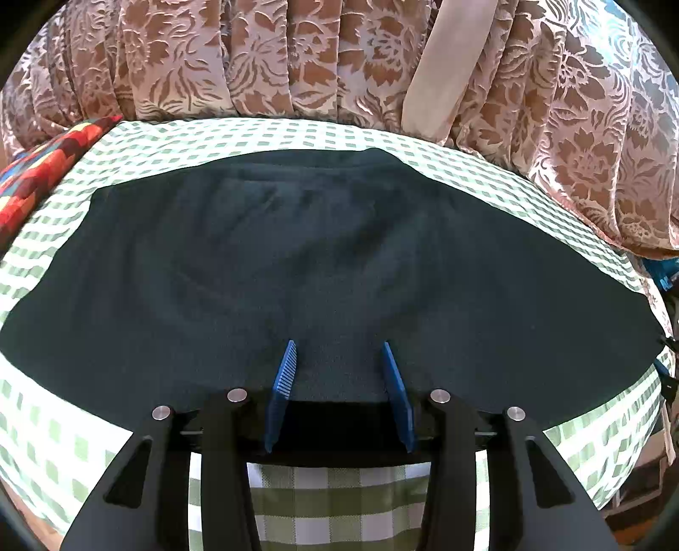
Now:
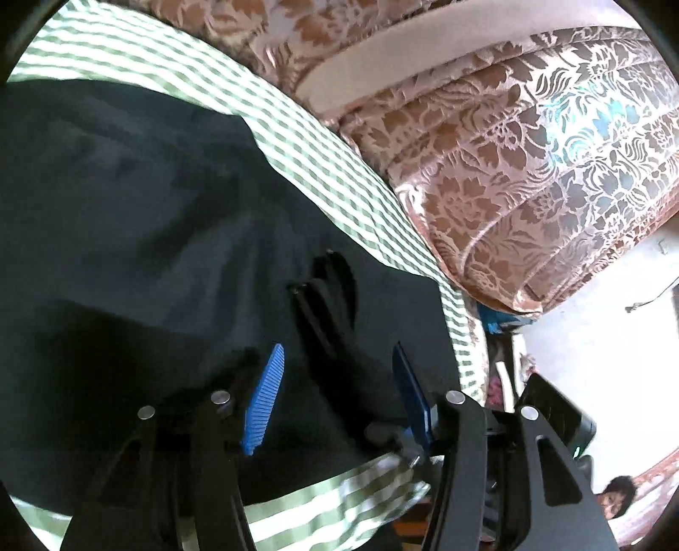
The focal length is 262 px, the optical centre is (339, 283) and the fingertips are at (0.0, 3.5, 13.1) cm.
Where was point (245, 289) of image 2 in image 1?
[441, 263]
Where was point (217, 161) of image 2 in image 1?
[377, 179]
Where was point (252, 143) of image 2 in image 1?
[398, 161]
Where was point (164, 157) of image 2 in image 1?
[335, 184]
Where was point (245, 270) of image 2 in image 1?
[435, 249]
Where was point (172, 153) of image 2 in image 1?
[339, 181]
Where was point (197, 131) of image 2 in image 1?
[348, 164]
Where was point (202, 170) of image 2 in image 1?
[369, 187]
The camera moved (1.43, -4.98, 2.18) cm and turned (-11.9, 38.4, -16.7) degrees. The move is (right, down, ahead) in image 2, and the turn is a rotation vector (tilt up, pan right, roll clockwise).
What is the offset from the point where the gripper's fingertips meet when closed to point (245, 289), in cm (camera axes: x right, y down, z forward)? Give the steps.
Same point in image 1: (441, 263)
Lens distortion: small
Corrected for the turn = (441, 263) rotated by (11.9, -38.4, 16.7) degrees = (270, 211)
Shift in y = 211 − 289 = -78 px
Pixels from centre = 211 − 283 = -72 px
Depth = (focal length × move down − pixels from centre × move ahead) / shift = (262 × (-4.98) − (-72) × 2.18) / (-78) = (-1304.76 − (-156.96)) / (-78) = -1147.8 / (-78) = 14.7 cm
Right of the camera ≈ -5.5 cm
Down from the camera ≈ 0.4 cm
From the fingertips = (right, down, depth) − fingertips = (-5.5, 0.4, 14.7) − (0.0, 3.5, 13.1) = (-5.5, -3.1, 1.6) cm
Is that point where the fingertips would close? no
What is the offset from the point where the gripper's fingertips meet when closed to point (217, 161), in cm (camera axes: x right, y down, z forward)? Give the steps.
Same point in image 1: (377, 179)
Lens distortion: too large to triangulate
Estimated depth ≈ 14.3 cm
Right of the camera ≈ -7.9 cm
Down from the camera ≈ -7.9 cm
From the fingertips = (right, down, depth) − fingertips = (-7.9, -7.9, 14.3) − (0.0, 3.5, 13.1) = (-7.9, -11.4, 1.2) cm
Is that point where the fingertips would close? no
